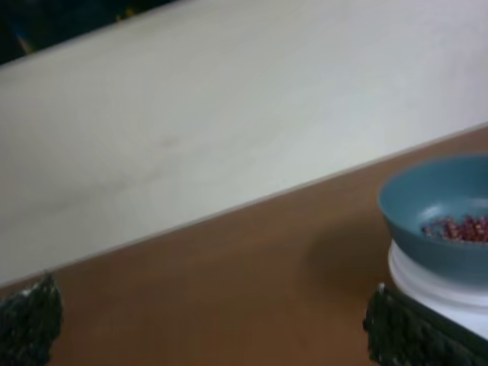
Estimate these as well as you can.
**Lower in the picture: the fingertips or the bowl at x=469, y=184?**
the fingertips

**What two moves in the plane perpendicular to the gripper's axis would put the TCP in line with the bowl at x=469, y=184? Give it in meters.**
right: 0.284 meters / down: 0.093 meters

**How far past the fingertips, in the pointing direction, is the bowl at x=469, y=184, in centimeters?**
roughly 26.4 centimeters

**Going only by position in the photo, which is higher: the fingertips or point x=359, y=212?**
point x=359, y=212

